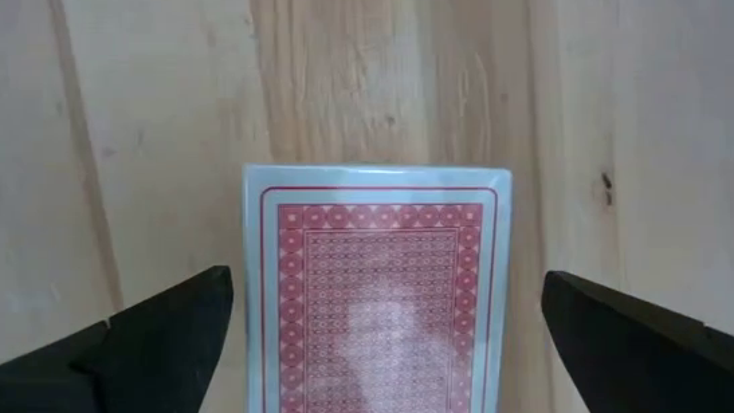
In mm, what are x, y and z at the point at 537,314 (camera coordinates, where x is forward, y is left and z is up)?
(140, -54, -34)

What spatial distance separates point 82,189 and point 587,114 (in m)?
0.144

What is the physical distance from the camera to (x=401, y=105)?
0.401 feet

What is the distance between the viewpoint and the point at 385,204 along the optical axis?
0.347ft

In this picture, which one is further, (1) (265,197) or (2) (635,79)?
(2) (635,79)

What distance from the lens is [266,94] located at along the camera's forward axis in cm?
11.4

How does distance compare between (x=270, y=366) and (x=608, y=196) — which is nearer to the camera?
(x=270, y=366)

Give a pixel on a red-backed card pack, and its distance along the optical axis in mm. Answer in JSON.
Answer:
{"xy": [376, 310], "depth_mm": 109}

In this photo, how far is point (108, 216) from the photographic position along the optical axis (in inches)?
4.24

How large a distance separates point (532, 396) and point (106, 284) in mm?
132

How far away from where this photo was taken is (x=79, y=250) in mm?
107

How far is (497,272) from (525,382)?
5.0cm

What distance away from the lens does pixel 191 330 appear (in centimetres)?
8.3

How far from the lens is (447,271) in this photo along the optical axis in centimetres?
11.2

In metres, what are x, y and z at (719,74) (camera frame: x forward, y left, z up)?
(0.145, -0.114, 0.043)

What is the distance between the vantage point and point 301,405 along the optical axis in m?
0.107

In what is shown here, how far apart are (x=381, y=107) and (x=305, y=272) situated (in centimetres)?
5.0

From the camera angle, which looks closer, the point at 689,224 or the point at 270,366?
the point at 270,366
